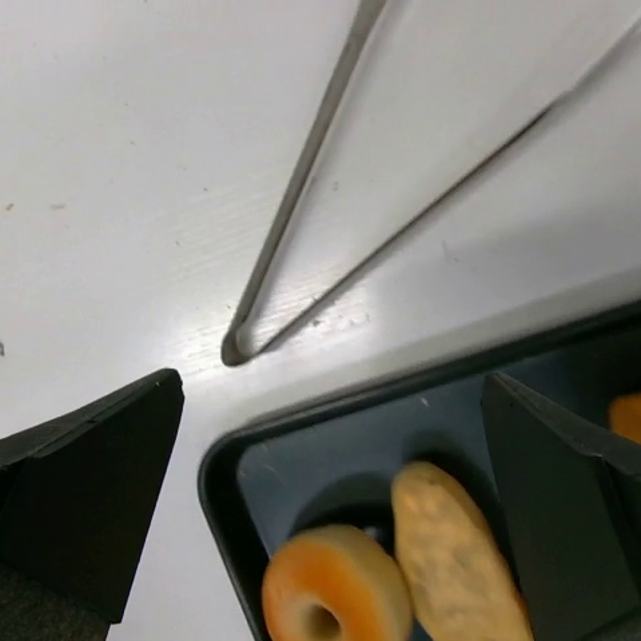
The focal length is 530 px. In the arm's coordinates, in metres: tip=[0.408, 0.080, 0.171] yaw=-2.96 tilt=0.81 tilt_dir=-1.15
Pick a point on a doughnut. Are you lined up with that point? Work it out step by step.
Doughnut: pixel (333, 586)
Spot straight below the gripper: (408, 325)
Gap right in the image ~ -0.030 m
Gap up in the image ~ -0.131 m
Image right, in the arm's axes = (cos(yaw), sin(yaw)) = (cos(-2.96), sin(-2.96)) = (-0.984, -0.181)
Image up, in the arm's axes = (-sin(yaw), cos(yaw)) = (0.181, -0.984)
Move = gap right * image right + gap up * image up = -0.030 * (-0.984, -0.181) + (-0.131) * (0.181, -0.984) = (0.006, 0.134) m
Target = tip + move = (0.408, 0.080) + (0.006, 0.134) = (0.414, 0.214) m
Length of the move = sqrt(0.006**2 + 0.134**2) = 0.134 m
Lined up (within 0.02 m)? 0.134 >= 0.02, so no
